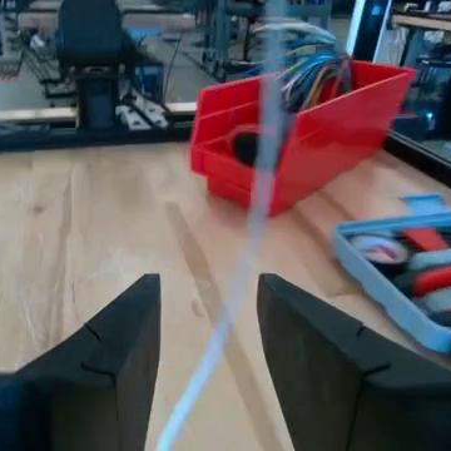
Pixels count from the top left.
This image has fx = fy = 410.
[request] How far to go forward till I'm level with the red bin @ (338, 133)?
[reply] 297 millimeters
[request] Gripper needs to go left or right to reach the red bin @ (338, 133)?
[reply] right
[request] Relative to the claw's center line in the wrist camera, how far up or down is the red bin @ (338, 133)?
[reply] 1 millimeter up
